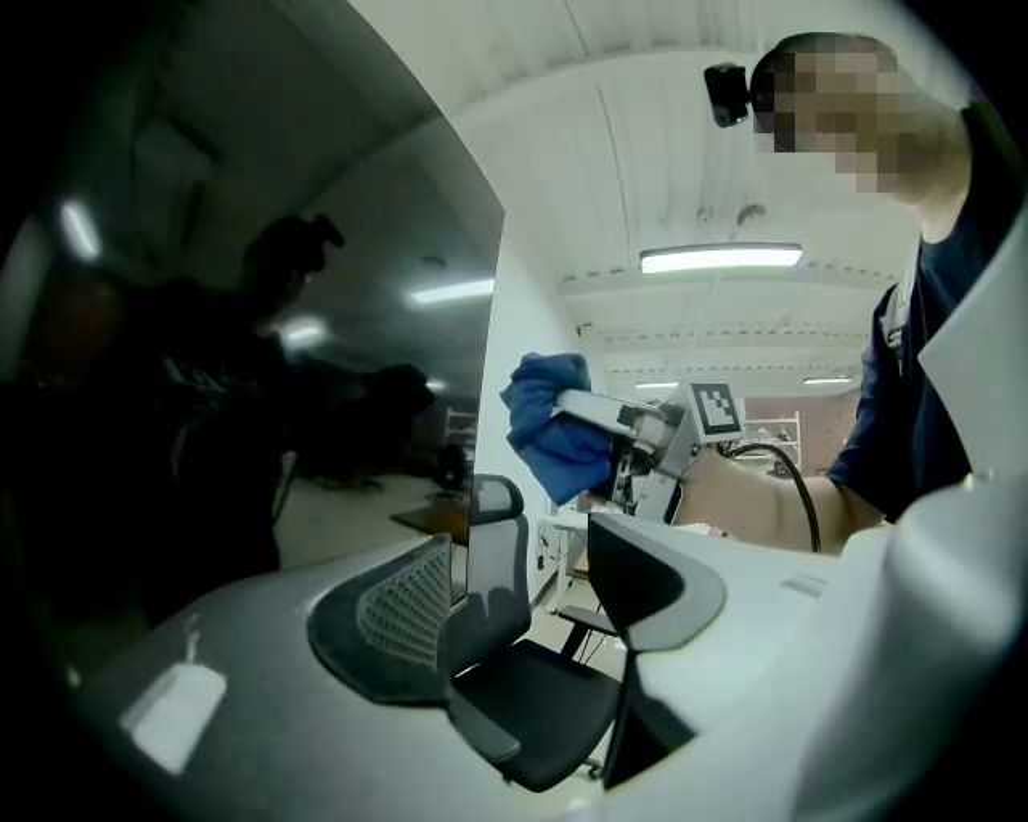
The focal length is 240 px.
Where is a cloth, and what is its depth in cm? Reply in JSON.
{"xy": [546, 424], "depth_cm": 23.1}
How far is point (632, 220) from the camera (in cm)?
143.3
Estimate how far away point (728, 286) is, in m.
1.844
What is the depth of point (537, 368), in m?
0.225
